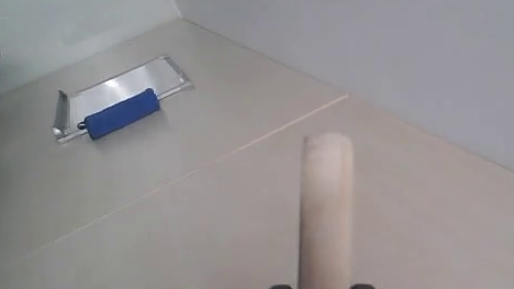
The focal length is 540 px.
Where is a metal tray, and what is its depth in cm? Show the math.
Pixel: (160, 75)
Endpoints: (55, 119), (180, 69)
Apparent span = √((180 − 55)² + (119 − 69)²) = 135 px
Actual span ≈ 30.8 cm
Distance from the camera = focal length × actual span ÷ apparent span = 540 × 30.8 ÷ 135 = 123.2 cm
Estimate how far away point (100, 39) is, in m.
1.944
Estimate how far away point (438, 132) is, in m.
0.644
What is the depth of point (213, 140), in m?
0.877
